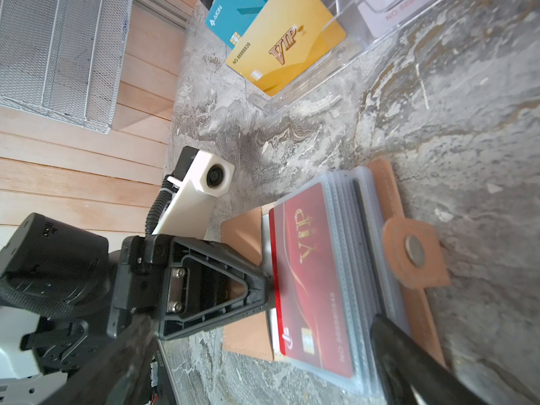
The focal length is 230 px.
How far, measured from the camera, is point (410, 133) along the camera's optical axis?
122 mm

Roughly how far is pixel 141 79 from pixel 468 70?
728mm

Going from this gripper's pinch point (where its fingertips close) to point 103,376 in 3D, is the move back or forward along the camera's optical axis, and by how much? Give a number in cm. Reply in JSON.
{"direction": "back", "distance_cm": 3.3}

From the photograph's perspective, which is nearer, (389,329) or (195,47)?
(389,329)

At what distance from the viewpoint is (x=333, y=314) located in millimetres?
109

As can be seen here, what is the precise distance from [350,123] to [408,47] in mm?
46

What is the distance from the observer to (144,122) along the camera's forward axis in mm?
629

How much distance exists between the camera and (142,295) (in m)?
0.15

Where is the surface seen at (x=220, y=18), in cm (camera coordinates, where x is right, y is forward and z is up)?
(-4.0, 17.8, 13.9)

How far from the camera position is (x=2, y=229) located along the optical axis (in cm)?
48.8

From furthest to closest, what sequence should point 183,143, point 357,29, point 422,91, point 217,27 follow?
point 183,143
point 217,27
point 357,29
point 422,91

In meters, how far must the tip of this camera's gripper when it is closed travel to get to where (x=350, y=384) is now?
0.05

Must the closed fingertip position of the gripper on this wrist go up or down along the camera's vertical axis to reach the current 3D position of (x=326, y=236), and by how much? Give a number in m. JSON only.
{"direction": "up", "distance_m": 0.032}

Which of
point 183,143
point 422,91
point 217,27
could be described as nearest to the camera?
point 422,91

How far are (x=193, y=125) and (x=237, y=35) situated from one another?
274 millimetres

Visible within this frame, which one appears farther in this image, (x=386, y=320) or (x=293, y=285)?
(x=293, y=285)

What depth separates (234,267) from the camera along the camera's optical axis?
0.15 m

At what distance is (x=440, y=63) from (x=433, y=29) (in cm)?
1.9

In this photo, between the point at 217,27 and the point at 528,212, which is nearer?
the point at 528,212

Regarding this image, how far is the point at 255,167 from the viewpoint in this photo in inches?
9.37

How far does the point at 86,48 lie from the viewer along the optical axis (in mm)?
472

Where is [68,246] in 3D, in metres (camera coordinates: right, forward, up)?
(-0.161, 0.174, -0.033)

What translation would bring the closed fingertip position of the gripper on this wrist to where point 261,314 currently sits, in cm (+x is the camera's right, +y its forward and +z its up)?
(-0.2, 7.5, -2.9)

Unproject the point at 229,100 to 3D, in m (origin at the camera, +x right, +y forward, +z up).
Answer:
(-0.058, 0.312, 0.133)

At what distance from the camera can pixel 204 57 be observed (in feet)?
1.42

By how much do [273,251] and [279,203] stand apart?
3.3cm

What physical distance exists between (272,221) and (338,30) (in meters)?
0.13
